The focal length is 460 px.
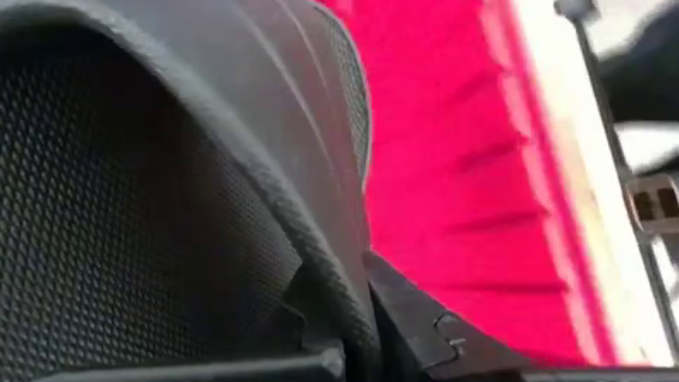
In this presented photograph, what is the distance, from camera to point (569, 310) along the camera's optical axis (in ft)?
0.625

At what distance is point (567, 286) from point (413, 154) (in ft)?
0.362

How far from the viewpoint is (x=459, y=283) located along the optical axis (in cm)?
25.4

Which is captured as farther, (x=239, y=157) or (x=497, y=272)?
(x=497, y=272)

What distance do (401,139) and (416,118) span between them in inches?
0.86

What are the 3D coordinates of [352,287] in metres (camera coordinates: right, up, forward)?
(0.002, -0.016, 0.076)

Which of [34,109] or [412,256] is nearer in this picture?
[34,109]

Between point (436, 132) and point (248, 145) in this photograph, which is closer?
point (248, 145)

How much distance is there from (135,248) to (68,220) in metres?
0.019

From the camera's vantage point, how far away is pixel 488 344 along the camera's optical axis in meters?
0.066

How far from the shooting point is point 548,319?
201 millimetres

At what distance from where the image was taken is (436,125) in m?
0.246

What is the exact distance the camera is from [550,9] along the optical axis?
0.493 meters

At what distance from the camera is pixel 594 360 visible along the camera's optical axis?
18.8cm

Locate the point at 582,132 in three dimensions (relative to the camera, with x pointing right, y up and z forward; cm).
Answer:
(24.3, 5.9, 47.7)

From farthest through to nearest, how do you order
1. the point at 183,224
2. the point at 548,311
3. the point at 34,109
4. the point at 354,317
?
the point at 548,311, the point at 183,224, the point at 34,109, the point at 354,317

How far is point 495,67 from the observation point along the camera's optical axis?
0.204 metres

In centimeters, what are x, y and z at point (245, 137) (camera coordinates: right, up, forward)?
(-1.6, 0.9, 7.8)

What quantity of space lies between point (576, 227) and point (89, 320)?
0.181 metres

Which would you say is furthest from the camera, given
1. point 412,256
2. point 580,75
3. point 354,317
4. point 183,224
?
point 580,75

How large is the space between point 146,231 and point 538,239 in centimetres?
15.6

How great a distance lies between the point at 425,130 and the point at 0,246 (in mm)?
205

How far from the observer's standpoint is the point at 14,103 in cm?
9.7
